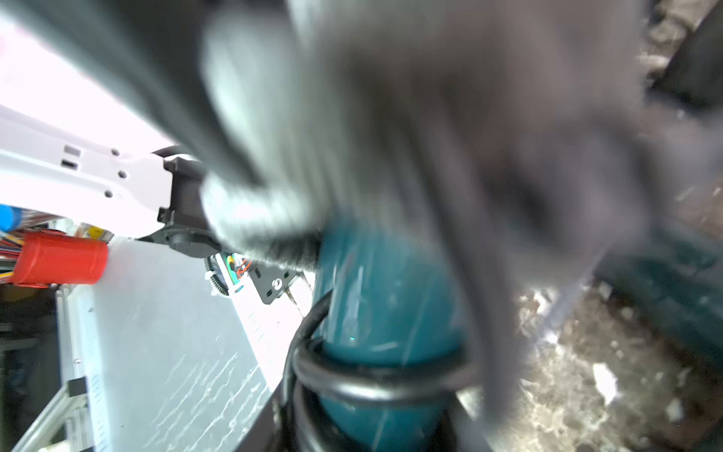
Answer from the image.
How much more remote from the camera is point (60, 401) than point (64, 145)?
A. 3.0 cm B. 6.4 cm C. 13.4 cm D. 28.4 cm
D
How much more remote from the camera is point (175, 367) than point (81, 174)?
A. 8.8 cm B. 13.6 cm C. 20.8 cm D. 5.8 cm
C
How much more remote from the camera is point (226, 385) than point (181, 235)?
A. 23.7 cm B. 9.2 cm C. 14.8 cm
B
Find the depth of point (198, 240).
A. 58.7 cm B. 27.0 cm
B
